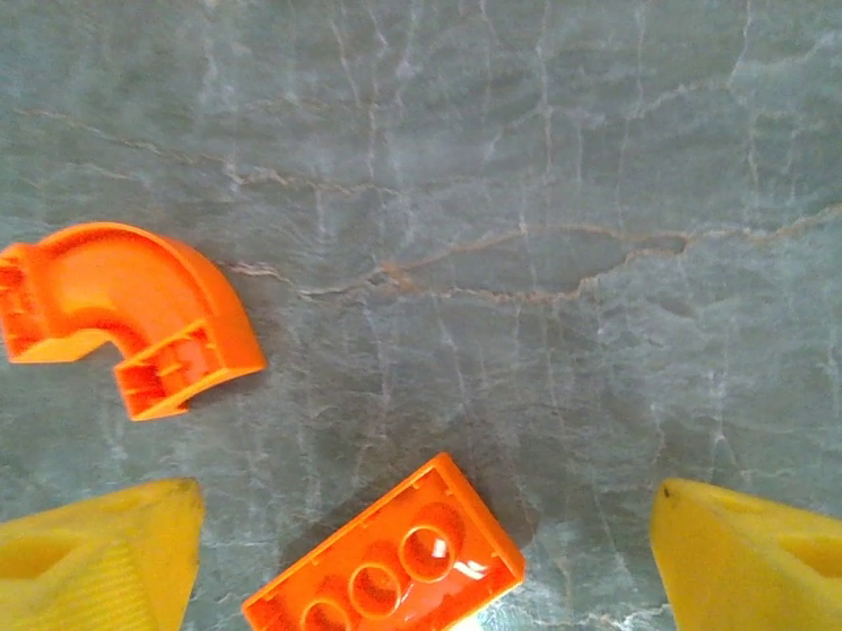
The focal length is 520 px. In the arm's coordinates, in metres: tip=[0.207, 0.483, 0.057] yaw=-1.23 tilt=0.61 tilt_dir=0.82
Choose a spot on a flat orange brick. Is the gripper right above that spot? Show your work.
Flat orange brick: at (388, 559)
Spot straight below the gripper: (461, 474)
Error right in the picture ≈ -0.018 m
Error up in the picture ≈ -0.020 m
Picture right, in the arm's axes = (cos(yaw), sin(yaw)) = (cos(-1.23), sin(-1.23)) = (0.334, -0.942)
Picture up, in the arm's axes = (-sin(yaw), cos(yaw)) = (0.942, 0.334)
Move = error right * picture right + error up * picture up = -0.018 * (0.334, -0.942) + (-0.020) * (0.942, 0.334) = (-0.025, 0.010) m
New position = tip + move = (0.207, 0.483) + (-0.025, 0.010) = (0.182, 0.493) m
Distance to move = sqrt((-0.025)^2 + 0.010^2) = 0.027 m
Lined up (within 0.02 m)? 0.027 >= 0.02, so no
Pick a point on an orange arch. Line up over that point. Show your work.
Orange arch: at (125, 316)
Spot straight below the gripper: (461, 474)
Error right in the picture ≈ -0.096 m
Error up in the picture ≈ 0.038 m
Picture right, in the arm's axes = (cos(yaw), sin(yaw)) = (cos(-1.23), sin(-1.23)) = (0.334, -0.942)
Picture up, in the arm's axes = (-sin(yaw), cos(yaw)) = (0.942, 0.334)
Move = error right * picture right + error up * picture up = -0.096 * (0.334, -0.942) + 0.038 * (0.942, 0.334) = (0.004, 0.103) m
New position = tip + move = (0.207, 0.483) + (0.004, 0.103) = (0.211, 0.586) m
Distance to move = sqrt(0.004^2 + 0.103^2) = 0.103 m
Lined up before the move (within 0.02 m)? 0.103 >= 0.02, so no
